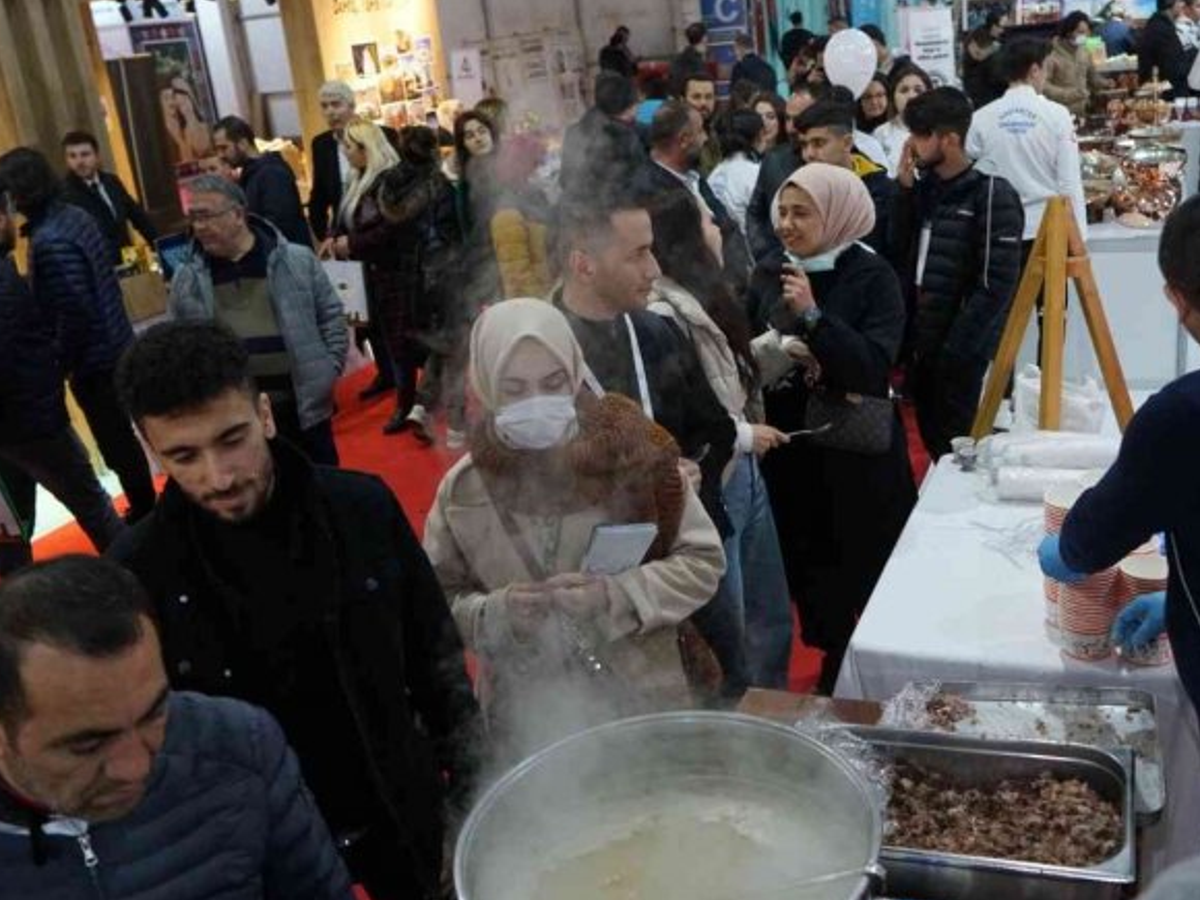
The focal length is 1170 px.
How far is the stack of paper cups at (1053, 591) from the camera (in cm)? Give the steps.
Edges: (1068, 481), (1051, 640)
Actual size ≈ 32.2 cm
Size in pixels = √((1068 − 1051)² + (640 − 481)²) = 160 px
Depth = focal length × actual size ÷ size in pixels = 1170 × 32.2 ÷ 160 = 235.5 cm
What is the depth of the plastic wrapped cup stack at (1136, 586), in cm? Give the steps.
Edges: (1143, 550), (1140, 665)
Actual size ≈ 21.9 cm
Size in pixels = √((1143 − 1140)² + (665 − 550)²) = 115 px
Depth = focal length × actual size ÷ size in pixels = 1170 × 21.9 ÷ 115 = 222.8 cm
